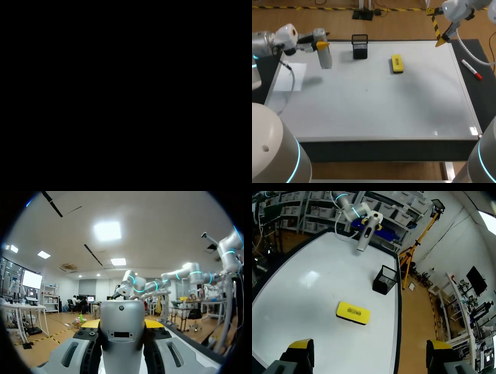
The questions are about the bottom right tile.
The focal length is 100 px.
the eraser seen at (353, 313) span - 113mm
